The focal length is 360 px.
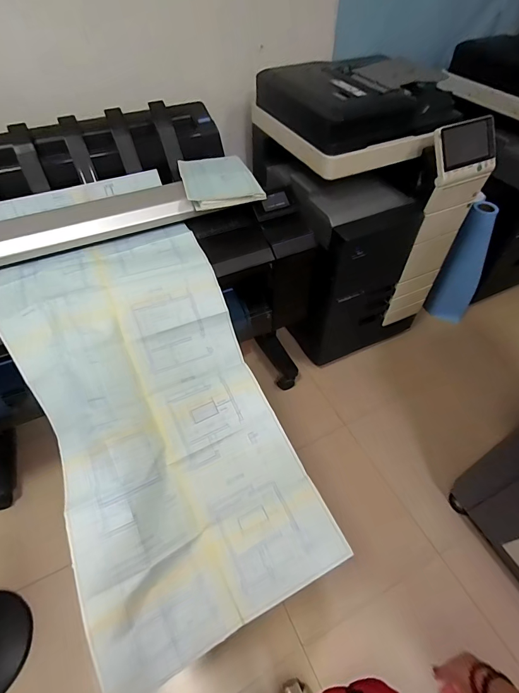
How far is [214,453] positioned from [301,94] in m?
1.335

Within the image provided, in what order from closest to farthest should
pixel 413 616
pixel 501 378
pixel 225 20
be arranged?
1. pixel 413 616
2. pixel 225 20
3. pixel 501 378

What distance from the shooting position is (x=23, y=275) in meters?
1.030

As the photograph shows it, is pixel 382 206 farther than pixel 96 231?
Yes

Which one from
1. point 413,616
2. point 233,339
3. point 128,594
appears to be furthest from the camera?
point 413,616

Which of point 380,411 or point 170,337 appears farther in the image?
point 380,411

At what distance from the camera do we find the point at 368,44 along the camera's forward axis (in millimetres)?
1855

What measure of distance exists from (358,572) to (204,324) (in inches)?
45.39

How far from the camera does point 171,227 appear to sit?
3.893 feet

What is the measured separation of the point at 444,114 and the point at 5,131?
167.4 centimetres

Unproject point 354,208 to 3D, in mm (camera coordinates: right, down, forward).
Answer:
(443, -641, 1677)

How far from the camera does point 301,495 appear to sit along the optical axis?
0.907 meters

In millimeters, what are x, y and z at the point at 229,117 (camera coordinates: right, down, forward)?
(-154, -1173, 1842)

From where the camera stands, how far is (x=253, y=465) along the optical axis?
0.943 m

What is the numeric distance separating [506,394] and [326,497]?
42.01 inches

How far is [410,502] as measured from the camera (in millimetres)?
1524

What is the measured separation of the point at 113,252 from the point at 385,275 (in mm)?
1181

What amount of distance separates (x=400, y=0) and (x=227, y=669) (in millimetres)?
2851

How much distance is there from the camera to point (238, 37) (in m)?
1.602

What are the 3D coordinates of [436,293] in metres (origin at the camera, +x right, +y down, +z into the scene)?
(1.103, -0.332, 2.238)

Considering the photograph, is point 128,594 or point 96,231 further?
point 96,231

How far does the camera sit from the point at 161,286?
40.82 inches

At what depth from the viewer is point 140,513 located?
82.8 cm
